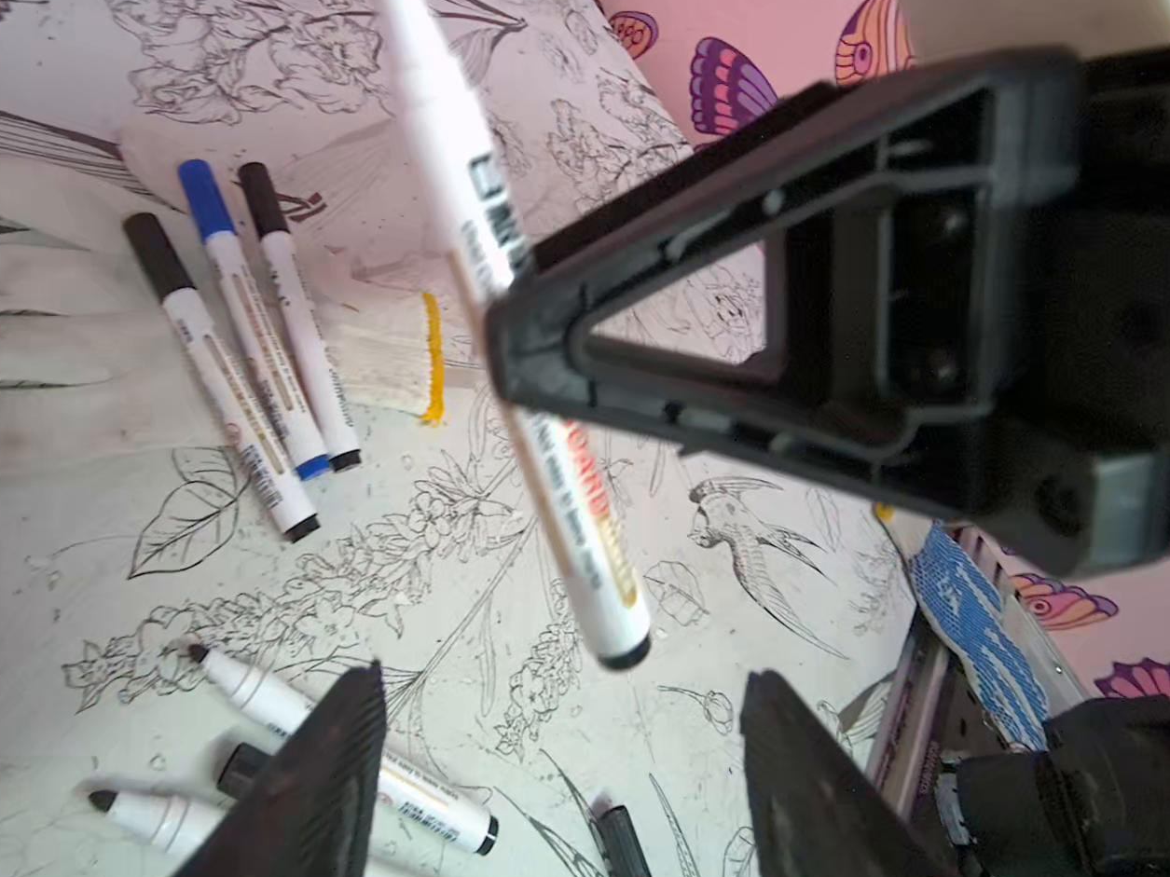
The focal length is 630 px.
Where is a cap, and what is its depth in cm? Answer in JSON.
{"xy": [209, 211], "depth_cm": 26.8}
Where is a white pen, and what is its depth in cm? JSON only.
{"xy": [253, 440], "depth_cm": 24.2}
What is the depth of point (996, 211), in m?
0.09
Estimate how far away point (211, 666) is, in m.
0.21
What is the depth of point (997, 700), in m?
0.50
